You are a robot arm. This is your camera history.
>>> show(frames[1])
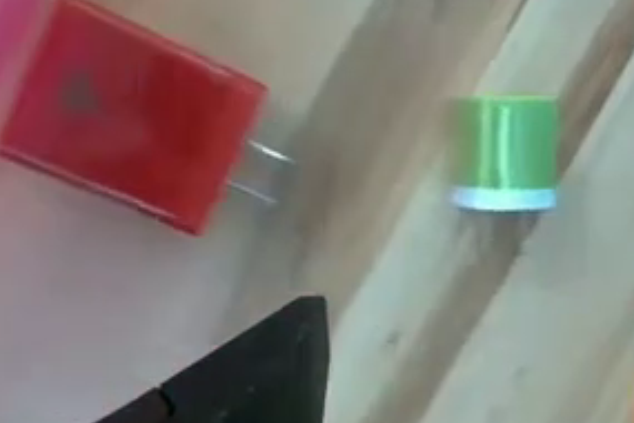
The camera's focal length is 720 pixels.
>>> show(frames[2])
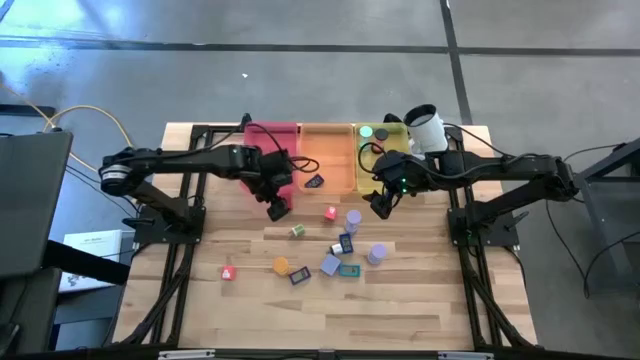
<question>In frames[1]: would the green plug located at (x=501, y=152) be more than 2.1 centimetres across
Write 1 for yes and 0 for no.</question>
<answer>1</answer>
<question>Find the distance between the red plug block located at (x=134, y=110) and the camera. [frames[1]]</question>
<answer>That's 18.5 centimetres.</answer>
